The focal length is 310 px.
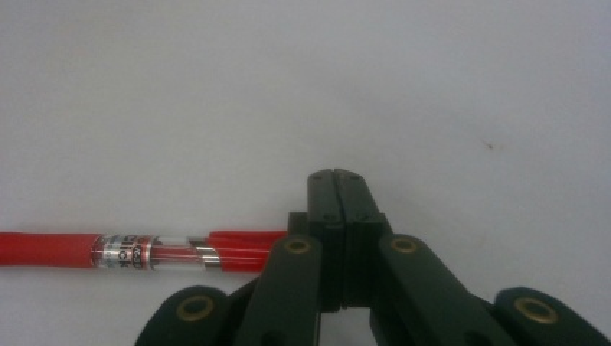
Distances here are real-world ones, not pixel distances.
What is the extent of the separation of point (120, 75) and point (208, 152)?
60 mm

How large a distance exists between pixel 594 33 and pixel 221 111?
19.5 cm

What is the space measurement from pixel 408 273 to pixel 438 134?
0.09 meters

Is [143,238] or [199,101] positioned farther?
[199,101]

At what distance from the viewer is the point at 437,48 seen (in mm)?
157

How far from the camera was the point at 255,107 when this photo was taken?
14.1 centimetres

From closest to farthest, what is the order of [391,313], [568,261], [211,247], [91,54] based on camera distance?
[391,313], [211,247], [568,261], [91,54]

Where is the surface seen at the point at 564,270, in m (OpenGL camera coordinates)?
(0.097, -0.036, -0.116)

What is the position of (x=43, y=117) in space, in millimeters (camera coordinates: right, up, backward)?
(-114, 25, -136)

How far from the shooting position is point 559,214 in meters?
0.12

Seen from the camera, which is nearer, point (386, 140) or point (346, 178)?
point (346, 178)

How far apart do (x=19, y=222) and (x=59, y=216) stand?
0.01 meters

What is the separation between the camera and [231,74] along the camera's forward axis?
0.483ft

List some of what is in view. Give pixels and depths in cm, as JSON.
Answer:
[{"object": "pen", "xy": [146, 250], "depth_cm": 10.6}]

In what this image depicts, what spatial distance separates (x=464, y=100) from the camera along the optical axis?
0.14m

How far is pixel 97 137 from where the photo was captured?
0.13 metres

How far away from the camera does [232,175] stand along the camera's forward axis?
12.8cm

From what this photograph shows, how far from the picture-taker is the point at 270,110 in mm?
140
